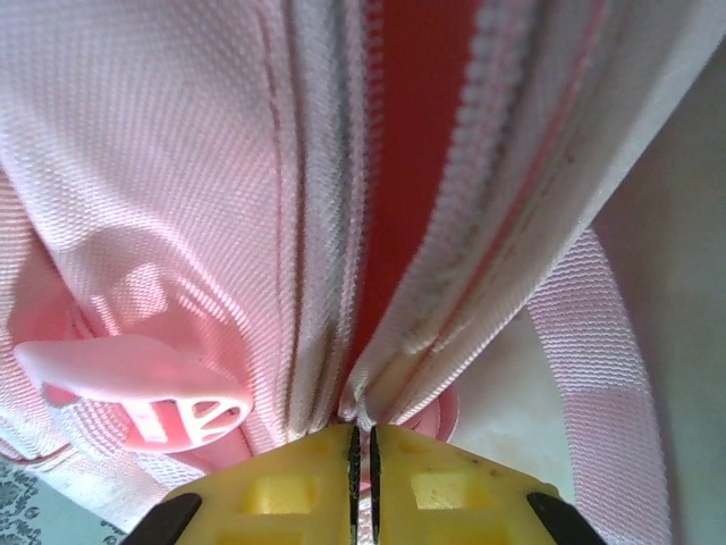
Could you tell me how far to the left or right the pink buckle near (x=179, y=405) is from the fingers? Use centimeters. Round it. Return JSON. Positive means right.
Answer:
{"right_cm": -4}
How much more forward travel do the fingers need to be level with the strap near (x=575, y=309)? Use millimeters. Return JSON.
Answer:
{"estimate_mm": 17}
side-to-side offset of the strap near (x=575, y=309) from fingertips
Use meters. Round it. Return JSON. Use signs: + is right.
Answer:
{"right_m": 0.05}
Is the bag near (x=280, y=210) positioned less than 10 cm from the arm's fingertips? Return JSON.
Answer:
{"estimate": true}
